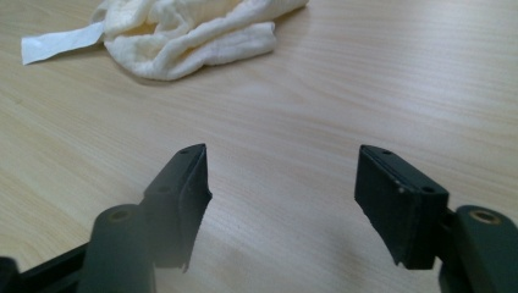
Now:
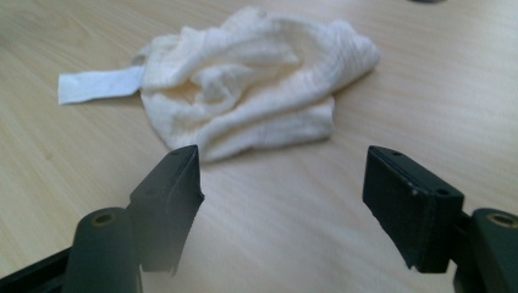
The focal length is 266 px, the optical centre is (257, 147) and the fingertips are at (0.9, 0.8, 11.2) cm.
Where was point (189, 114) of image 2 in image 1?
[149, 39]
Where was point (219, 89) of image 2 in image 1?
[173, 15]
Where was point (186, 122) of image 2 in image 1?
[148, 51]
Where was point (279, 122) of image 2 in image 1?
[228, 38]
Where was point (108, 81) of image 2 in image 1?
[71, 38]
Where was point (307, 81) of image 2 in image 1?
[247, 4]
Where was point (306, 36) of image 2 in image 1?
out of view
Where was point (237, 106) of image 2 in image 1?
[191, 30]
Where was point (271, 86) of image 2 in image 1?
[220, 17]
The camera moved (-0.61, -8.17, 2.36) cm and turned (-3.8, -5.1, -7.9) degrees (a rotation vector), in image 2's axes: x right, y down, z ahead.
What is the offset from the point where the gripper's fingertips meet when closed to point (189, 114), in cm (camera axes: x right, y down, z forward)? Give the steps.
In image 1: (149, 39)
Lens distortion: small
Corrected for the turn = (149, 39) rotated by (3.8, 5.1, 7.9) degrees = (190, 9)
Shift in y = 9 - 114 = -105 px
Pixels from centre = 9 - 147 = -138 px
Depth = (focal length * move down - pixels from centre * move ahead) / shift = (266 * (-8.17) - (-138) * 2.36) / (-105) = (-2173.22 - (-325.68)) / (-105) = -1847.54 / (-105) = 17.6 cm
Right of the camera = (x - centre x) * depth / focal length = (189 - 257) * 17.6 / 266 = -4.5 cm
Down from the camera = (y - centre y) * depth / focal length = (114 - 147) * 17.6 / 266 = -2.2 cm
Offset = (right, down, depth) - fingertips = (-4.5, -2.2, 17.6) - (0.9, 0.8, 11.2) = (-5.4, -3.0, 6.4) cm
If I closed now, would that point be between the fingertips? no
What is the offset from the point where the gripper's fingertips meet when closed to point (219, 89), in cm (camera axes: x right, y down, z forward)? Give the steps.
In image 1: (173, 15)
Lens distortion: small
Corrected for the turn = (173, 15) rotated by (3.8, 5.1, 7.9) degrees = (216, -14)
Shift in y = -14 - 89 = -103 px
Pixels from centre = -14 - 147 = -161 px
Depth = (focal length * move down - pixels from centre * move ahead) / shift = (266 * (-8.17) - (-161) * 2.36) / (-103) = (-2173.22 - (-379.96)) / (-103) = -1793.26 / (-103) = 17.4 cm
Right of the camera = (x - centre x) * depth / focal length = (219 - 257) * 17.4 / 266 = -2.5 cm
Down from the camera = (y - centre y) * depth / focal length = (89 - 147) * 17.4 / 266 = -3.8 cm
Offset = (right, down, depth) - fingertips = (-2.5, -3.8, 17.4) - (0.9, 0.8, 11.2) = (-3.4, -4.6, 6.2) cm
If I closed now, would that point be between the fingertips? no
